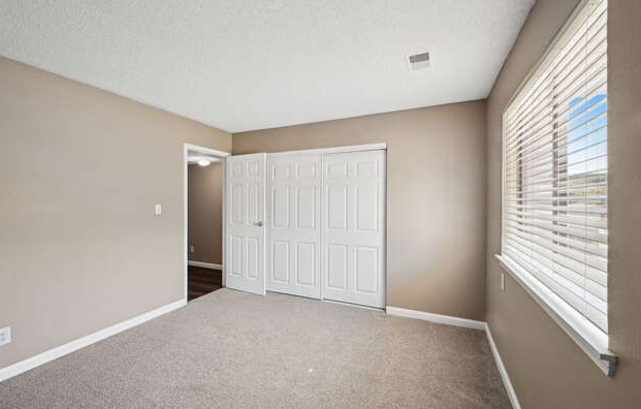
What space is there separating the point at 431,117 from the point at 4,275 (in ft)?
13.3

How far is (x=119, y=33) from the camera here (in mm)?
1838

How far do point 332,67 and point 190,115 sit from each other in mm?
2106

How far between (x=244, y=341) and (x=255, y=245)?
1593 mm

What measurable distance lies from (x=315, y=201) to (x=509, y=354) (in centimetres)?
253

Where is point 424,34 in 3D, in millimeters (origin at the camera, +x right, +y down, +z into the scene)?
(666, -1089, 1881)

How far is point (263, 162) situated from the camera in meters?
4.08

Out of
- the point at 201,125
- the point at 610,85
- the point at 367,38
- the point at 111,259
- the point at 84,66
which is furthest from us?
the point at 201,125

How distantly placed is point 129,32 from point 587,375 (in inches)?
112

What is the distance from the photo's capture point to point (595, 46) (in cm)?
106

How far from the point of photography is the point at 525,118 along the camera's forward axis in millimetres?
1907

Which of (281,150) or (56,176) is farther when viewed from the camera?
(281,150)

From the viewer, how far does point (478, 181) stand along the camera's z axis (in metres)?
3.08

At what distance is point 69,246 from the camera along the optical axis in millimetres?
2520

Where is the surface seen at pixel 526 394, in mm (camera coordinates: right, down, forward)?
(1160, 1066, 1669)

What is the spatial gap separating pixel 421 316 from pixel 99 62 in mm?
3843

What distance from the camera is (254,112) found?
3.45m

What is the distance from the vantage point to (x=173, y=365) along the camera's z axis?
7.61 feet

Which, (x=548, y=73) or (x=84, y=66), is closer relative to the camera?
(x=548, y=73)

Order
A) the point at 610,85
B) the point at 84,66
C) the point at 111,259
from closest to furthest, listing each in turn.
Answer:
the point at 610,85 → the point at 84,66 → the point at 111,259

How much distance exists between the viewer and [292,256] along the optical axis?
13.2 feet

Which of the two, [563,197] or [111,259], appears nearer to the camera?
[563,197]

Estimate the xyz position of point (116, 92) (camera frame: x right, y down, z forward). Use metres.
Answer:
(-2.02, -1.11, 2.84)
